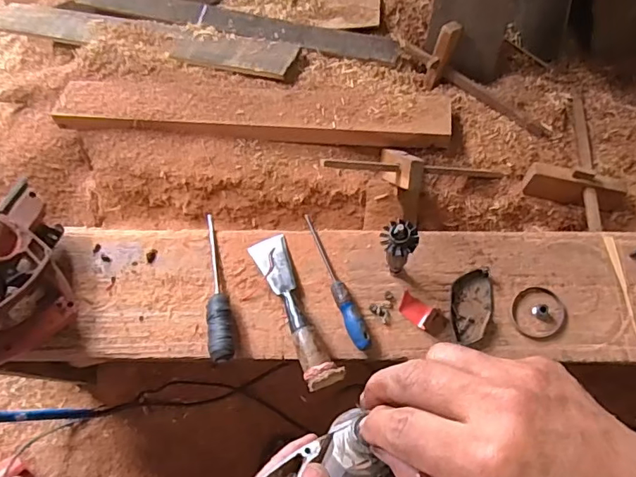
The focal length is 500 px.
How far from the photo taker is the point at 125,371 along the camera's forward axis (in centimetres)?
134.0

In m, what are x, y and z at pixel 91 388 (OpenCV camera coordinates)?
(-0.594, 0.398, 1.335)

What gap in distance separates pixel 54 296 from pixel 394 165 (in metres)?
0.573

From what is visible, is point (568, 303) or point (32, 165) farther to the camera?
point (32, 165)

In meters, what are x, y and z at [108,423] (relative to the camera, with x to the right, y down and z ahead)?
(-0.555, 0.495, 1.341)

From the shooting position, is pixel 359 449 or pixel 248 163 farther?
pixel 248 163

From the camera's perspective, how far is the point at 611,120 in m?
0.982

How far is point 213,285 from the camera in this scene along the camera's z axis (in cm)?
75.7

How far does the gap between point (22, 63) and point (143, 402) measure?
1.014 meters

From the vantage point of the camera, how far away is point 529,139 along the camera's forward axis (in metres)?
0.933

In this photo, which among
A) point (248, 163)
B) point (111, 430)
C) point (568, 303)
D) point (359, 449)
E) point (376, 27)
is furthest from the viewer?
point (111, 430)

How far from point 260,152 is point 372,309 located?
16.47 inches

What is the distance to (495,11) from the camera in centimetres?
97.2

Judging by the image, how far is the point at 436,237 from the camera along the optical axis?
2.496ft

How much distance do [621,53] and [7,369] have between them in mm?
1498

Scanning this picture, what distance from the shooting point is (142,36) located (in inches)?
44.75

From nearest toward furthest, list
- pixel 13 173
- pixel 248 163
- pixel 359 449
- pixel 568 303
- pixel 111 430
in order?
pixel 359 449 → pixel 568 303 → pixel 248 163 → pixel 13 173 → pixel 111 430

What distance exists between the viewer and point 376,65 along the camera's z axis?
1.042 meters

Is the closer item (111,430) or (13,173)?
(13,173)

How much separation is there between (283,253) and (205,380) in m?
0.765

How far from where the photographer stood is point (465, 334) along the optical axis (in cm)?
69.8

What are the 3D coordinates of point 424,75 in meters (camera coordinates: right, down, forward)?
(0.221, -0.332, 1.036)

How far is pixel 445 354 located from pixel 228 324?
19.42 inches
